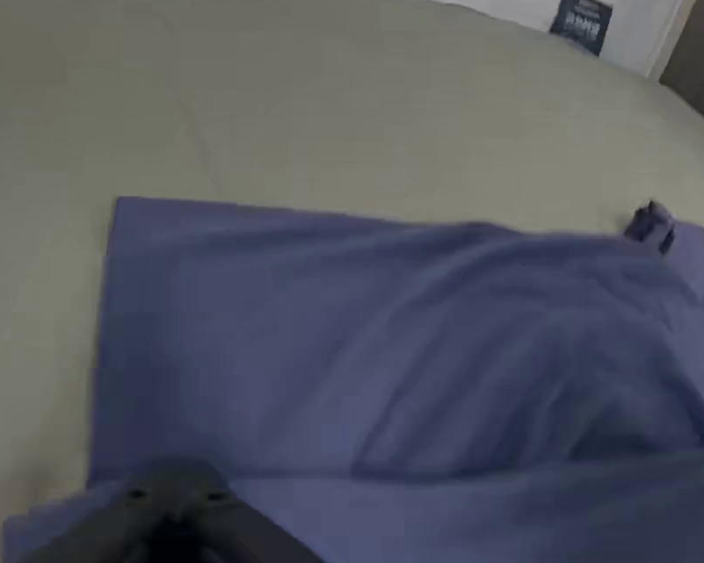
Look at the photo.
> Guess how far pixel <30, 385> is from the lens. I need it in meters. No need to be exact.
approximately 0.19 m
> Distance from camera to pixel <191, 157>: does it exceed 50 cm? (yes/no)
no
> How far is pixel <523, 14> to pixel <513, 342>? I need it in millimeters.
approximately 1028 mm
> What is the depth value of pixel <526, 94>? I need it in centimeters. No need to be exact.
approximately 64 cm
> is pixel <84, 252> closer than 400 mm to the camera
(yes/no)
yes
